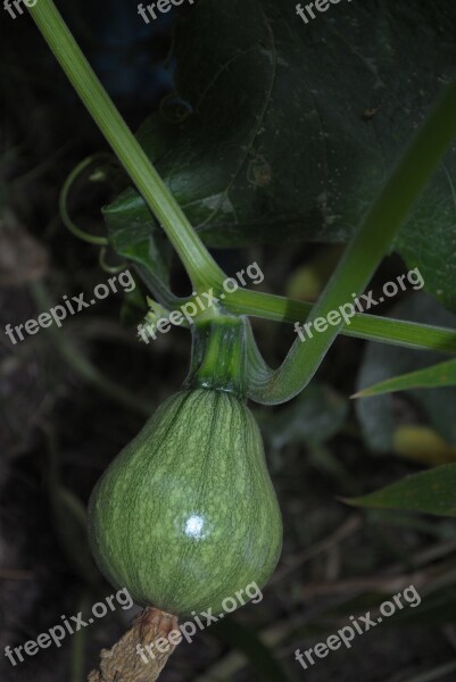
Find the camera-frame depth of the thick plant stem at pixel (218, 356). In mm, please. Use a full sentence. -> In this image, the depth of the thick plant stem at pixel (218, 356) is roughly 591 millimetres.
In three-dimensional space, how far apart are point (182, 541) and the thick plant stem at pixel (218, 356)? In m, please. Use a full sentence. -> The distance separating point (182, 541) and the thick plant stem at pixel (218, 356) is roughly 0.089 metres.
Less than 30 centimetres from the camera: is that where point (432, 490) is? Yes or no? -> no
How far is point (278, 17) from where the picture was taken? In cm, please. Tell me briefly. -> Along the camera's viewing axis, point (278, 17) is 62.7 centimetres out.
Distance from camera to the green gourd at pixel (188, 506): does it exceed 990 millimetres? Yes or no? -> no
